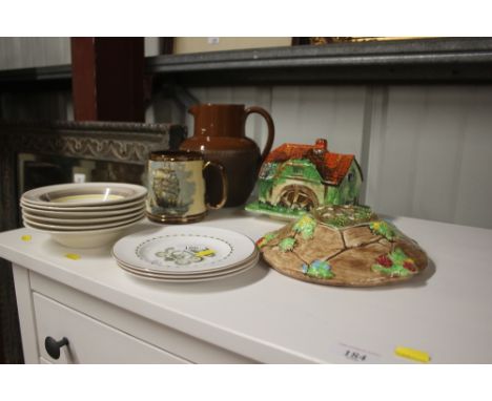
> I'd like the real length of the floral decorated plate at (184, 250), please.
195 mm
> Give your best guess for how wide the brown ceramic jug at (228, 147) is.
166 mm
> The floral decorated plate at (184, 250) and the cottage shaped lid at (316, 157): which one is nearer to the camera?
The floral decorated plate
